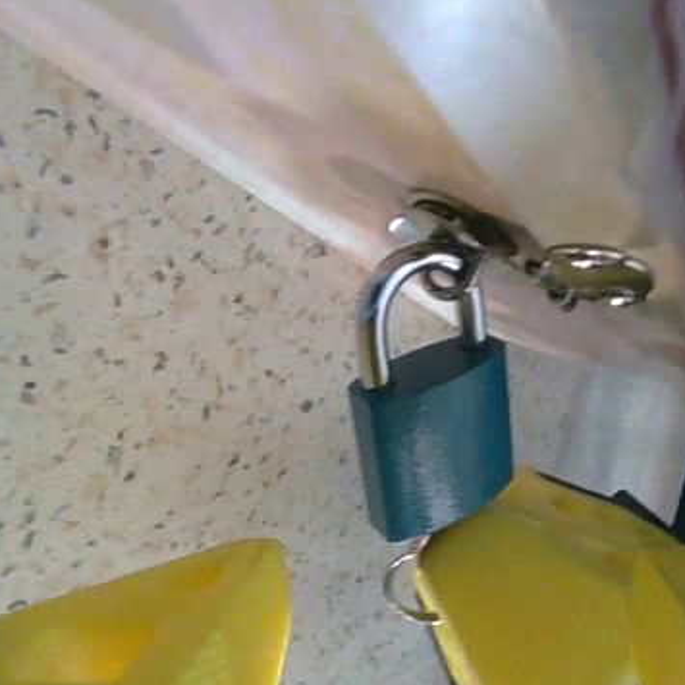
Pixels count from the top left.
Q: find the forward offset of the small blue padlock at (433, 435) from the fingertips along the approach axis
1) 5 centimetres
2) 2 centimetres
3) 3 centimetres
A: 2)
